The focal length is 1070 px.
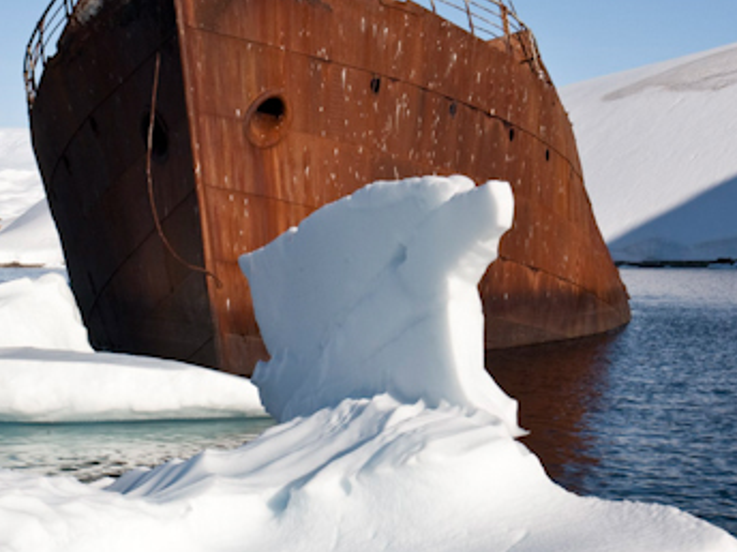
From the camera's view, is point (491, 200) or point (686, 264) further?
point (686, 264)

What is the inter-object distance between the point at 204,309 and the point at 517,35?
898 centimetres

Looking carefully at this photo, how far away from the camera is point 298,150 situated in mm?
14680

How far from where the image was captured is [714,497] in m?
8.54

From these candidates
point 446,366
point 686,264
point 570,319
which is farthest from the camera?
point 686,264

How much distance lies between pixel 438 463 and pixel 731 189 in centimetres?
7707

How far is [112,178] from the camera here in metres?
15.7

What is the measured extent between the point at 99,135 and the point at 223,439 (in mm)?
6160

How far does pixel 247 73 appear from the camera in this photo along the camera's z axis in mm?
14201

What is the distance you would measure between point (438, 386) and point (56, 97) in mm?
10211

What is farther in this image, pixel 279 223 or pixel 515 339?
pixel 515 339

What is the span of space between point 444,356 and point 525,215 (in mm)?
10316

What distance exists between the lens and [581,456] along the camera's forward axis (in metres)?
10.3

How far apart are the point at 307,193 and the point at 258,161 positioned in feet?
2.72

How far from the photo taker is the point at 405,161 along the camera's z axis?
52.0 feet

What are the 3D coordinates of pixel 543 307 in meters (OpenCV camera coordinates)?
(3.28, 0.58, 20.05)

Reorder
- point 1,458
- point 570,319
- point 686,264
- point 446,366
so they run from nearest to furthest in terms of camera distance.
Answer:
point 446,366 < point 1,458 < point 570,319 < point 686,264

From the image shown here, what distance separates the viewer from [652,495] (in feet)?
28.3

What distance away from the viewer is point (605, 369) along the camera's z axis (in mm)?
17245

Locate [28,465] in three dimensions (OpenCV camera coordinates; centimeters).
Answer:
(-321, 179, 1017)

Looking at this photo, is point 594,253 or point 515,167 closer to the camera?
point 515,167

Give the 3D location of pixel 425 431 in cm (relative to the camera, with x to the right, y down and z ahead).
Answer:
(38, 103, 711)

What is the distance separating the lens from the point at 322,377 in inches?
401
